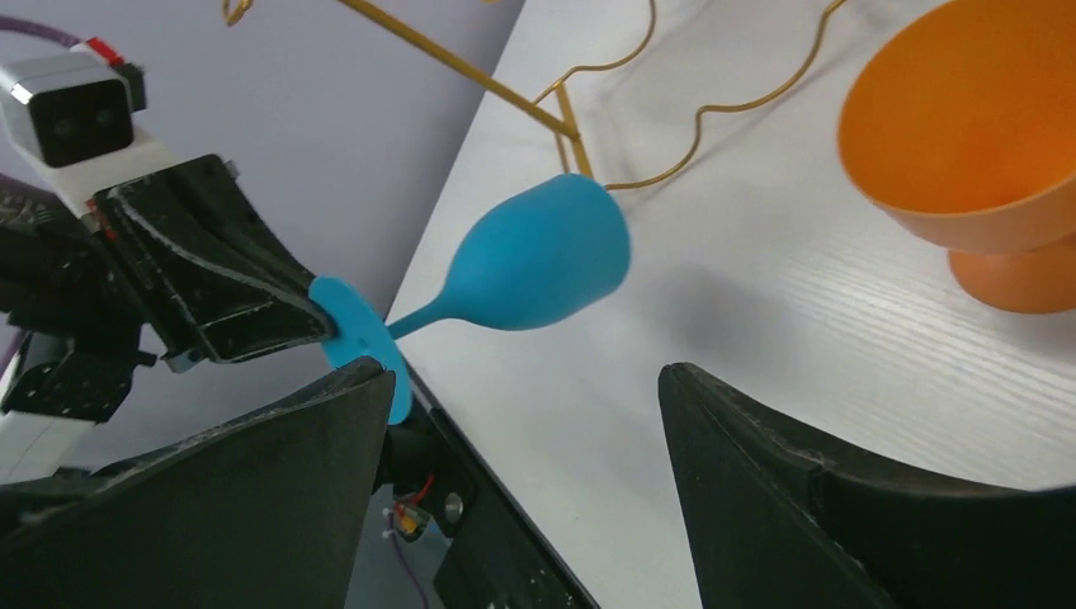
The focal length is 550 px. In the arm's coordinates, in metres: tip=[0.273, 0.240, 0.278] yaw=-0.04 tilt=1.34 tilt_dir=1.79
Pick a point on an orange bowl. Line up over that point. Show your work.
Orange bowl: at (958, 117)
Where the gripper would land: (864, 440)
Gap right in the picture ~ 0.093 m
Gap up in the picture ~ 0.118 m
Picture right, in the arm's axes = (cos(yaw), sin(yaw)) = (cos(-0.04), sin(-0.04)) = (0.999, -0.040)
Picture up, in the arm's axes = (-sin(yaw), cos(yaw)) = (0.040, 0.999)
Move = gap right * picture right + gap up * picture up = 0.093 * (0.999, -0.040) + 0.118 * (0.040, 0.999) = (0.098, 0.114) m
New position = tip + move = (0.273, 0.240) + (0.098, 0.114) = (0.371, 0.354) m
Distance to move = sqrt(0.098**2 + 0.114**2) = 0.150 m
Lined up before the move (within 0.02 m)? 0.150 >= 0.02, so no
